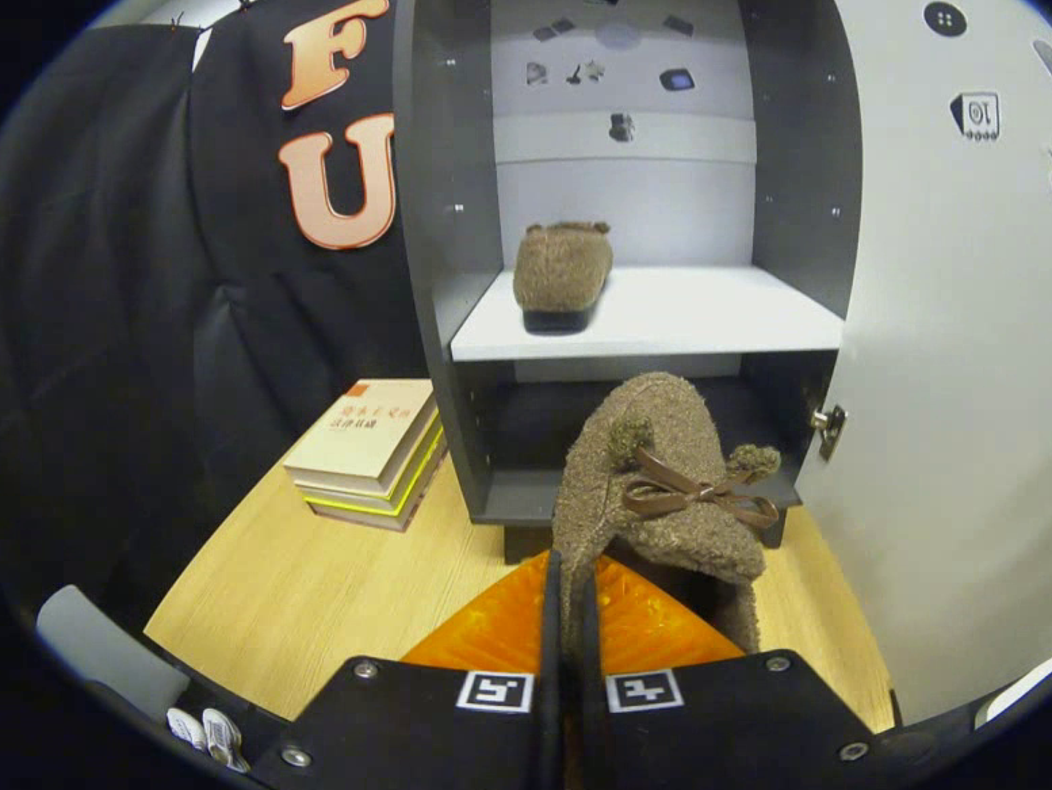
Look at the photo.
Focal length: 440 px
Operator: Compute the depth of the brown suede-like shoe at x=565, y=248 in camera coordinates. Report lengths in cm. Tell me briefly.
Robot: The distance between the lens and the brown suede-like shoe at x=565, y=248 is 30.7cm.
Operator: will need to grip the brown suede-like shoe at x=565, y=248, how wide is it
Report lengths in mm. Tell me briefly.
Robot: To fit around the brown suede-like shoe at x=565, y=248, the fingers should spread 70mm.
